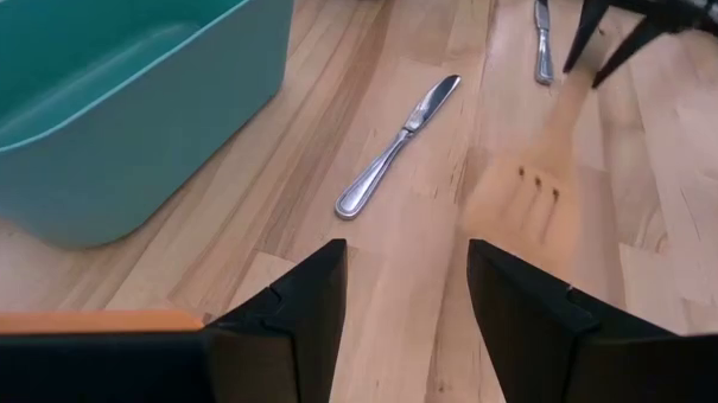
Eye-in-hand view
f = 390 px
> Say whether the teal bin at pixel (146, 98) is less than 27 cm from the pincer tips. (yes/no)
yes
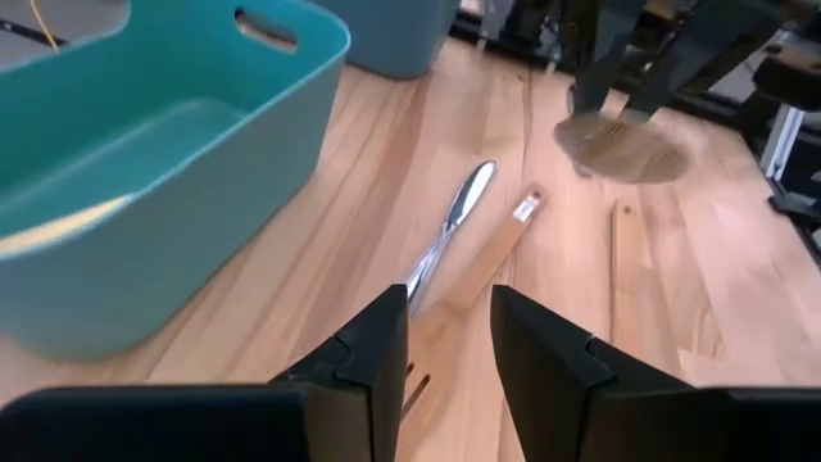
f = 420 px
> Say whether the silver utensil is less than 50 cm from the pincer tips. (yes/no)
yes
